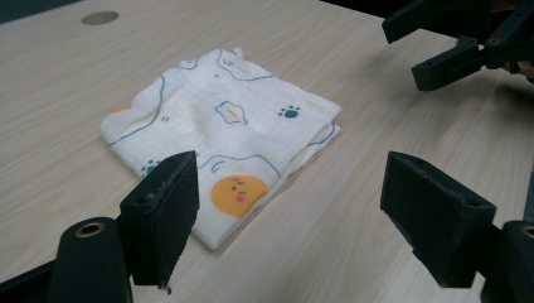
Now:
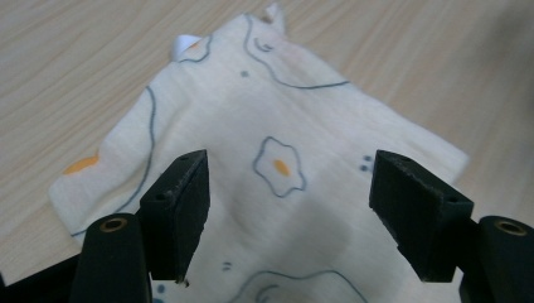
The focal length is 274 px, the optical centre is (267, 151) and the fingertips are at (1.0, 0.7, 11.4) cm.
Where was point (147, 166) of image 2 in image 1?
[157, 111]
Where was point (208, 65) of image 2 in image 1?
[195, 70]
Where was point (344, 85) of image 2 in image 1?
[271, 77]
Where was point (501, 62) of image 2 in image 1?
[374, 77]
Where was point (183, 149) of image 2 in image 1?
[177, 106]
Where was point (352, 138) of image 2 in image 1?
[274, 100]
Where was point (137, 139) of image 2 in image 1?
[153, 97]
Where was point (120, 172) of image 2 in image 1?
[142, 112]
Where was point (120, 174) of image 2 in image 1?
[142, 113]
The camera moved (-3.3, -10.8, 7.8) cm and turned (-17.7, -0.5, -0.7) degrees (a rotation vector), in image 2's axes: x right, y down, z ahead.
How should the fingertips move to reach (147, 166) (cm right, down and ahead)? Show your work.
Match in image 1: (157, 111)
Lens distortion: small
With the camera's turn undone = (157, 111) rotated by (17.7, 0.5, 0.7) degrees = (150, 16)
Disparity in y = 16 - 166 = -150 px
Pixels from centre = 16 - 151 = -135 px
Depth = (focal length * move down - pixels from centre * move ahead) / disparity = (274 * (-10.8) - (-135) * 7.8) / (-150) = (-2959.2 - (-1053)) / (-150) = -1906.2 / (-150) = 12.7 cm
Right of the camera = (x - centre x) * depth / focal length = (147 - 267) * 12.7 / 274 = -5.6 cm
Down from the camera = (y - centre y) * depth / focal length = (166 - 151) * 12.7 / 274 = 0.7 cm
Offset = (right, down, depth) - fingertips = (-5.6, 0.7, 12.7) - (1.0, 0.7, 11.4) = (-6.6, 0.0, 1.3) cm
Would closing now pinch that exact spot? no
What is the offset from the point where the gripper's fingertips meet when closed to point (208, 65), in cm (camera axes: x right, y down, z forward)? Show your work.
Match in image 1: (195, 70)
Lens distortion: small
With the camera's turn undone = (195, 70) rotated by (17.7, 0.5, 0.7) degrees = (188, -36)
Disparity in y = -36 - 65 = -101 px
Pixels from centre = -36 - 151 = -187 px
Depth = (focal length * move down - pixels from centre * move ahead) / disparity = (274 * (-10.8) - (-187) * 7.8) / (-101) = (-2959.2 - (-1458.6)) / (-101) = -1500.6 / (-101) = 14.9 cm
Right of the camera = (x - centre x) * depth / focal length = (208 - 267) * 14.9 / 274 = -3.2 cm
Down from the camera = (y - centre y) * depth / focal length = (65 - 151) * 14.9 / 274 = -4.7 cm
Offset = (right, down, depth) - fingertips = (-3.2, -4.7, 14.9) - (1.0, 0.7, 11.4) = (-4.2, -5.4, 3.5) cm
Would closing now pinch that exact spot? no
